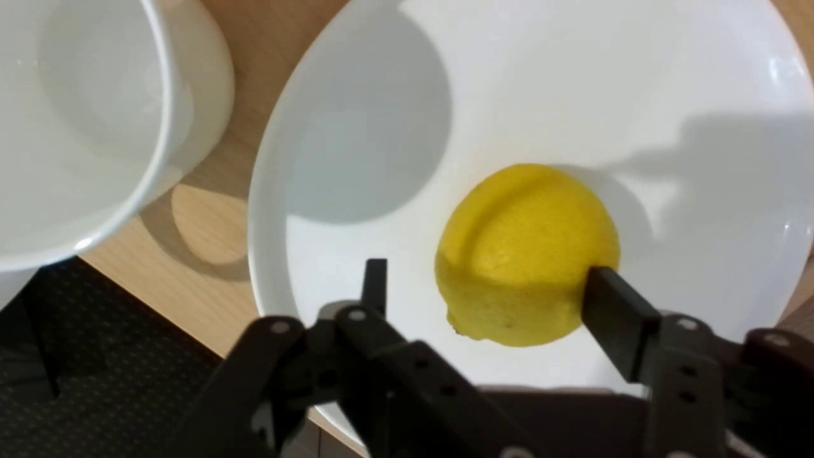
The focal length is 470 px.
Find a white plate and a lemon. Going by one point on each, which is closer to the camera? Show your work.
White plate: at (635, 70), depth: about 20.3 cm
Lemon: at (528, 242), depth: about 17.2 cm
Comparison: 17.2 < 20.3
Closer to the camera: lemon
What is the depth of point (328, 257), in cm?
21.2
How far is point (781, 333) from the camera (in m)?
0.115
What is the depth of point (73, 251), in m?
0.108
